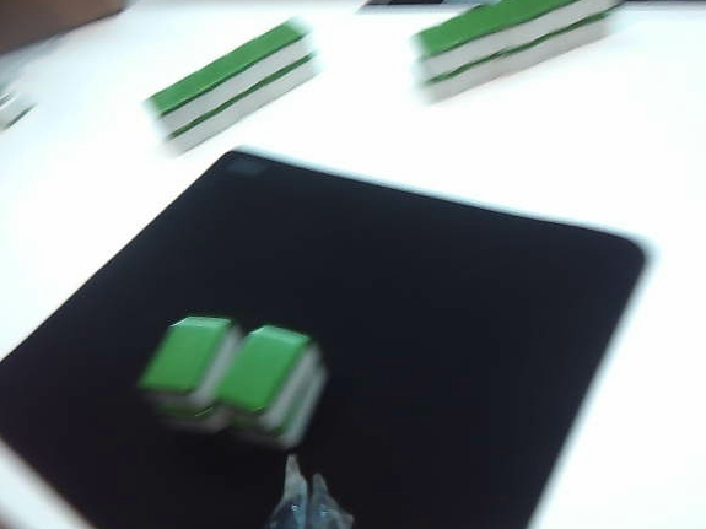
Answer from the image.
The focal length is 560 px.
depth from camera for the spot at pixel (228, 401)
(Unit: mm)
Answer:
272mm.
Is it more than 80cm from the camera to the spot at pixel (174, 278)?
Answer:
No.
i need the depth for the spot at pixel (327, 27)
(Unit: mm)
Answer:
637mm.
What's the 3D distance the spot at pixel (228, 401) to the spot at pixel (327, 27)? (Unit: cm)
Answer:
49.7cm.
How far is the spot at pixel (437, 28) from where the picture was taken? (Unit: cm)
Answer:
47.2cm.
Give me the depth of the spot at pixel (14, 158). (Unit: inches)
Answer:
24.6in.
